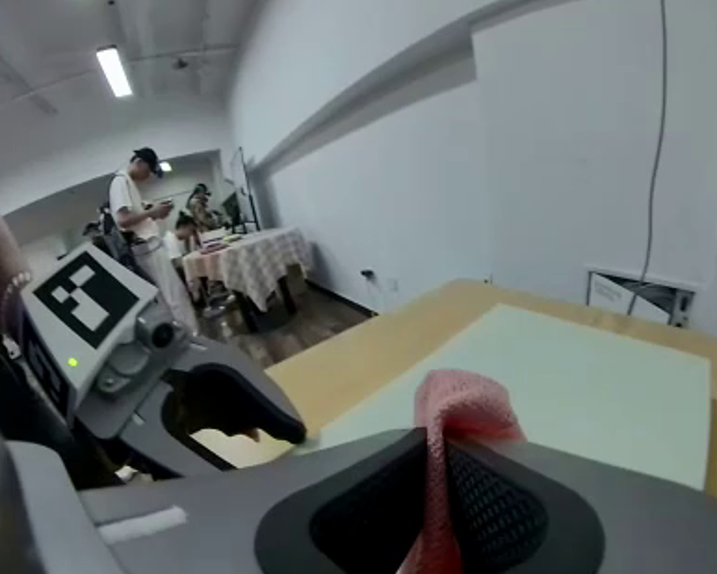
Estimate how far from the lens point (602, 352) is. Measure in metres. Approximately 0.190 m.
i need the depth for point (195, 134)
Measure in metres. Approximately 4.295 m.
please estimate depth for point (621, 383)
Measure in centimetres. Approximately 15.2 cm.
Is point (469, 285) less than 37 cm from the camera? No.
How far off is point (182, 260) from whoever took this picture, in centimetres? Approximately 221.9 cm.
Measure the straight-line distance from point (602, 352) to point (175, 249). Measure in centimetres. Approximately 386.0 cm.
